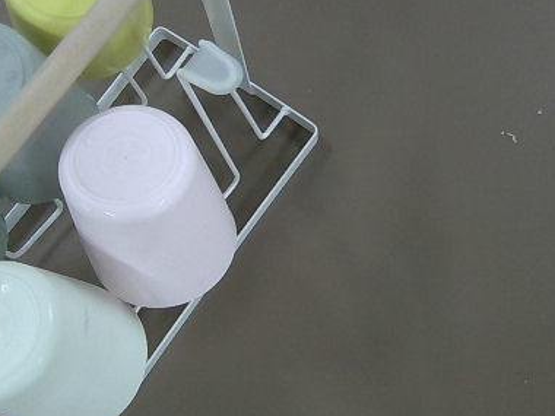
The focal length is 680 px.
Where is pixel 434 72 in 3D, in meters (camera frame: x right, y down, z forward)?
(0.106, -0.091, 0.459)

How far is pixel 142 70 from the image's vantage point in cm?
46.9

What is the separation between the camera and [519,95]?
1.480 ft

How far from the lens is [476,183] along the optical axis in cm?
43.7

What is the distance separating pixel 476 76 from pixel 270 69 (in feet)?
0.455

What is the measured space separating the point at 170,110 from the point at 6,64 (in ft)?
0.546

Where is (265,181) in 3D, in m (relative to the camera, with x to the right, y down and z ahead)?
(-0.008, -0.017, 0.444)

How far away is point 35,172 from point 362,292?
203 mm

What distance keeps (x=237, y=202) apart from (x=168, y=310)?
0.081m

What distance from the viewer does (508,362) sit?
0.405m

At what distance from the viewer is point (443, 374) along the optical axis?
0.406m

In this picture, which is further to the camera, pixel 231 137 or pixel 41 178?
pixel 231 137

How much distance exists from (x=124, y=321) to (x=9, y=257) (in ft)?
0.475

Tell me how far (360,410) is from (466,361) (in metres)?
0.072

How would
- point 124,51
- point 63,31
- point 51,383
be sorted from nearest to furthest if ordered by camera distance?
1. point 51,383
2. point 63,31
3. point 124,51

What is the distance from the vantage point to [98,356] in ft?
0.969

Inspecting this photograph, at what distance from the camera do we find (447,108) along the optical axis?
45.1 cm

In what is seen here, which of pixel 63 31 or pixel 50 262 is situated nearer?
pixel 63 31

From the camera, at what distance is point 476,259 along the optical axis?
0.424m

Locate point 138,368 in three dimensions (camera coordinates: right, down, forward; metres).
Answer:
(-0.067, 0.078, 0.329)

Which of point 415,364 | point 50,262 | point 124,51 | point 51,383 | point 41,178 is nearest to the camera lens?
point 51,383

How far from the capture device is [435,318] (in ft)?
1.362

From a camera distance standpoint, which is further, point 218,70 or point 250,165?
point 250,165
